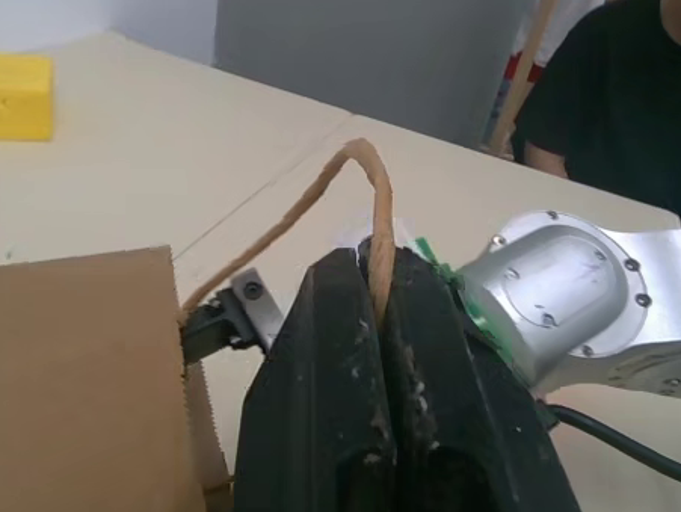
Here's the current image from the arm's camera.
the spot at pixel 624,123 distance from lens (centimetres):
90.9
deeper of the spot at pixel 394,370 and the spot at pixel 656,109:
spot at pixel 656,109
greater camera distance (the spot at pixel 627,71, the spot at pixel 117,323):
spot at pixel 627,71
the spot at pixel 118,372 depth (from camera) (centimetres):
10.7
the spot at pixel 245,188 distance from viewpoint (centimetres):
51.1
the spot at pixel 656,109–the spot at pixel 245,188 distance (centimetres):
69.7
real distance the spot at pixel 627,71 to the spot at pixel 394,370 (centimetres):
97.5
